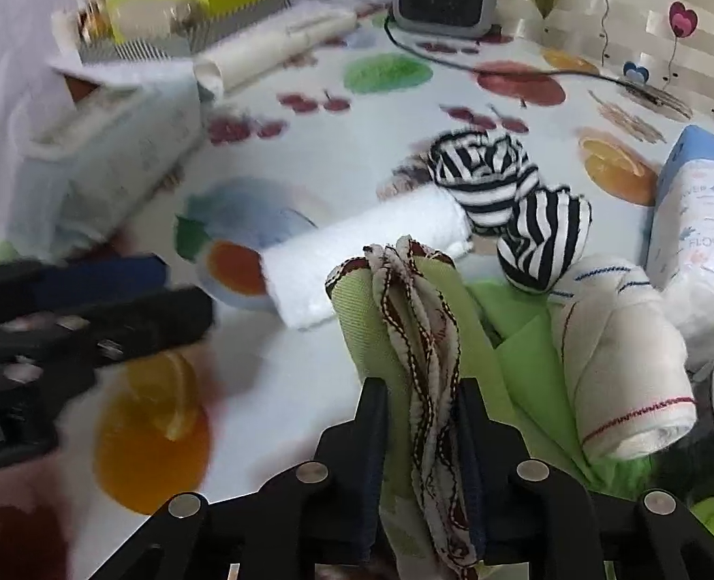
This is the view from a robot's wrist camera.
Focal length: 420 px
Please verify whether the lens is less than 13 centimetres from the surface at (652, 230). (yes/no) no
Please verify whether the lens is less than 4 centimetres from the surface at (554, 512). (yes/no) no
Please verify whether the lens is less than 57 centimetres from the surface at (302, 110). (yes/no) yes
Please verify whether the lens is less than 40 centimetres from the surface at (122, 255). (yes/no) yes
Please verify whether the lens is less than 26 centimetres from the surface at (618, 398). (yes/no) yes
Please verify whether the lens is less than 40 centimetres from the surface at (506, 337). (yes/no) yes
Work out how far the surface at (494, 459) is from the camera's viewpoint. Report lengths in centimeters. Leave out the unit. 7.8
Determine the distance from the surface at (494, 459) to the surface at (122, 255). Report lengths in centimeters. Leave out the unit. 23.8
